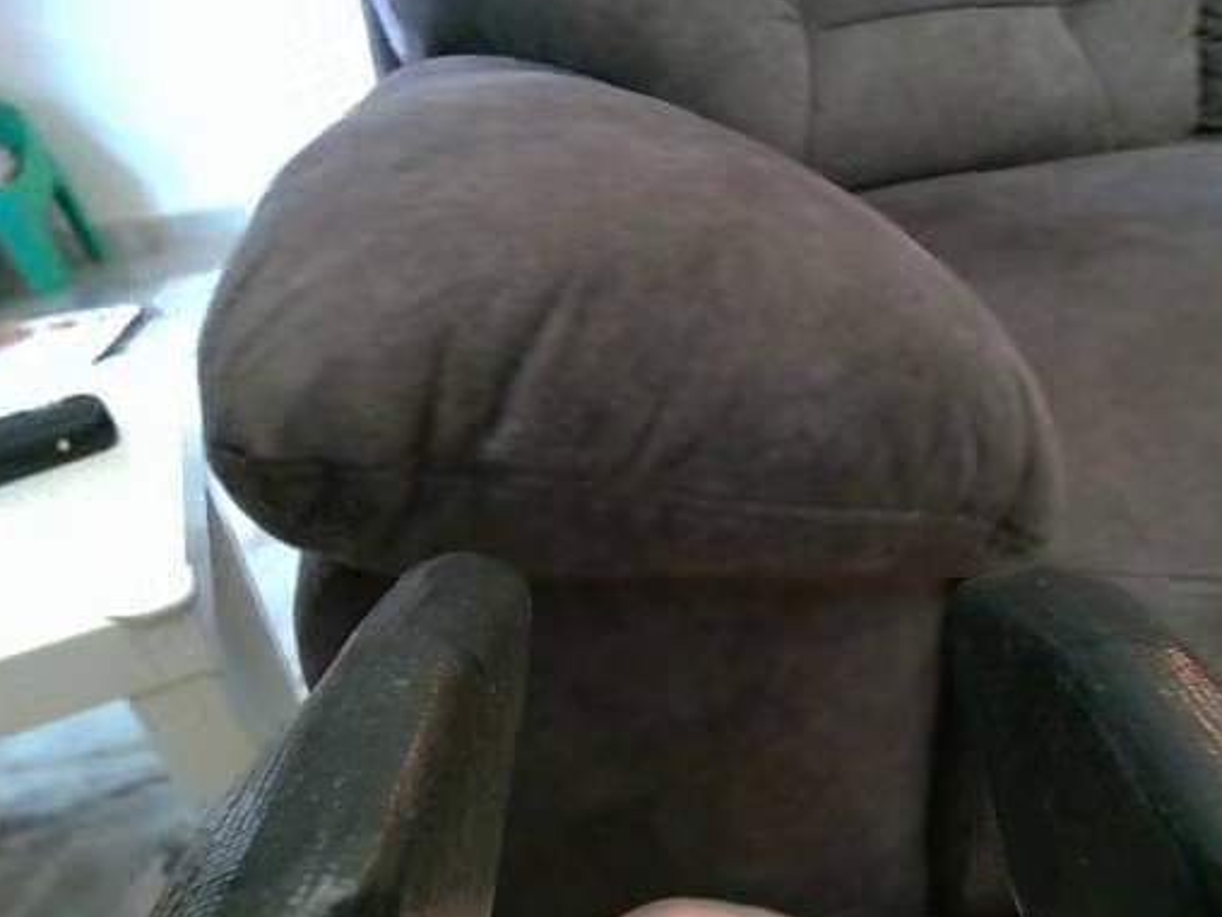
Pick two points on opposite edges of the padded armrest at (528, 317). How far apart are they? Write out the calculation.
Actual span ≈ 22.5 cm
Edge pixels: (213, 313), (994, 323)
Span in the image = √((994 − 213)² + (323 − 313)²) = 781 px
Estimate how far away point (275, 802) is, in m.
0.06
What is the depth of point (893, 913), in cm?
40.7
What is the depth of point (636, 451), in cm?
24.3
